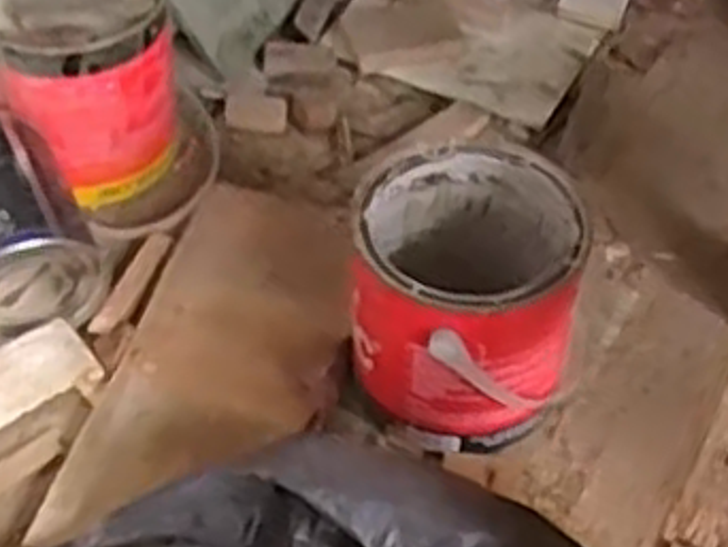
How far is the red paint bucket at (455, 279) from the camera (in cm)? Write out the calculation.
Edge pixels: (469, 141), (469, 453)
Physical size ≈ 21.1 cm
Size in pixels = 453 - 141 = 312 px
Focal length ≈ 1270 px
Depth = focal length × physical size / size in pixels = 1270 × 21.1 / 312 = 85.9 cm
